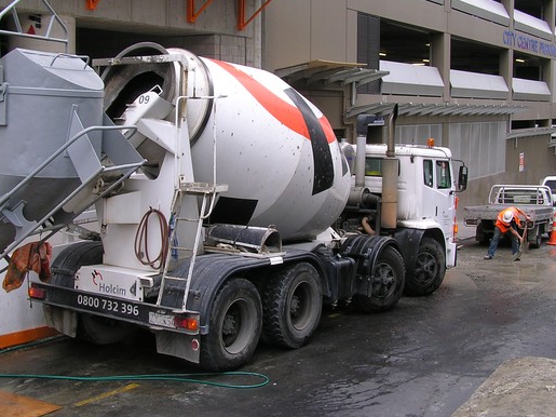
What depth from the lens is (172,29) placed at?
14.5 meters

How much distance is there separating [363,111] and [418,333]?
10831 millimetres

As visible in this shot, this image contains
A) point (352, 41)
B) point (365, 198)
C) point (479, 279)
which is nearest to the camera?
point (365, 198)

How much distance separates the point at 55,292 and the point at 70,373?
0.96m

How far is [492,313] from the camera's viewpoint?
11603mm

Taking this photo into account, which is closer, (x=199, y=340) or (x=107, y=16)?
(x=199, y=340)

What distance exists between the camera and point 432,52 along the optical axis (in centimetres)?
2766

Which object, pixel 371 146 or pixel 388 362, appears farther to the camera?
pixel 371 146

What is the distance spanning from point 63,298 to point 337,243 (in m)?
4.25

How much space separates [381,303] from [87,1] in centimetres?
708

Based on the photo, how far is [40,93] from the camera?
6.63m

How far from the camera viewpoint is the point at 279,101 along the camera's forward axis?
9389 mm

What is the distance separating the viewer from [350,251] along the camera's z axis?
1091 cm

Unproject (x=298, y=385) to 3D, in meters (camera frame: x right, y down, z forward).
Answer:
(0.22, 1.86, 7.80)

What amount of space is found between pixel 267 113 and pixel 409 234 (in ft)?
14.8

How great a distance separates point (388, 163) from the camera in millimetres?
12259

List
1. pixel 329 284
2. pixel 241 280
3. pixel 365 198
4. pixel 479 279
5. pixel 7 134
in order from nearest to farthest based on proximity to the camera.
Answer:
1. pixel 7 134
2. pixel 241 280
3. pixel 329 284
4. pixel 365 198
5. pixel 479 279

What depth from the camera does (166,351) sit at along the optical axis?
778 cm

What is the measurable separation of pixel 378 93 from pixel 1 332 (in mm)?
15411

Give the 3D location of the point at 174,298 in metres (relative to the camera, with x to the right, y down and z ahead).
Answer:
(-1.07, 0.93, 7.61)

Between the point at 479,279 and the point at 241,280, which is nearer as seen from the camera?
the point at 241,280

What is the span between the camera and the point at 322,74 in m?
18.0

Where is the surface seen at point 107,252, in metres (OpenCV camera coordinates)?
(-1.94, 0.50, 8.36)
